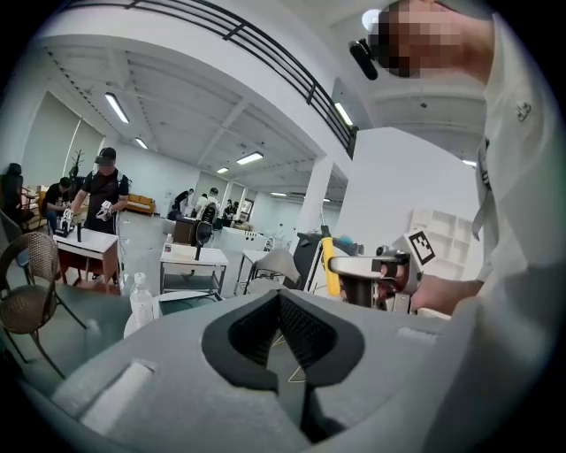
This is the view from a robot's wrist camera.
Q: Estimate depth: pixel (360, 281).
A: 19.2 centimeters
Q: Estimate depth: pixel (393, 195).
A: 198.8 centimeters
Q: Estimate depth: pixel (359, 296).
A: 18.9 centimeters
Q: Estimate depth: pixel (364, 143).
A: 252.6 centimeters
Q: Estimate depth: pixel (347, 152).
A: 281.4 centimeters
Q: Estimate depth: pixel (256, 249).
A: 469.2 centimeters
